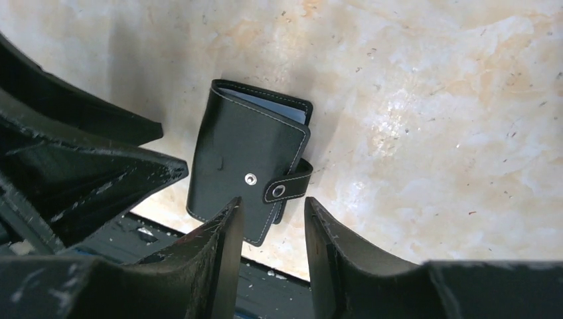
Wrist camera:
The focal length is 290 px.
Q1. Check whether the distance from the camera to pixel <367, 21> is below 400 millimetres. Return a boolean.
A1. true

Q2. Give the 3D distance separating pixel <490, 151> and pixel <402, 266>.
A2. about 179 millimetres

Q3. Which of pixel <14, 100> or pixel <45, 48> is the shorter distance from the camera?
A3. pixel <14, 100>

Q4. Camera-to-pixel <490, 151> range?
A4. about 197 millimetres

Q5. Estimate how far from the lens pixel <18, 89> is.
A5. about 156 millimetres

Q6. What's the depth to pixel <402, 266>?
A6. about 65 millimetres

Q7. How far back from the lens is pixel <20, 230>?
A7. about 131 millimetres

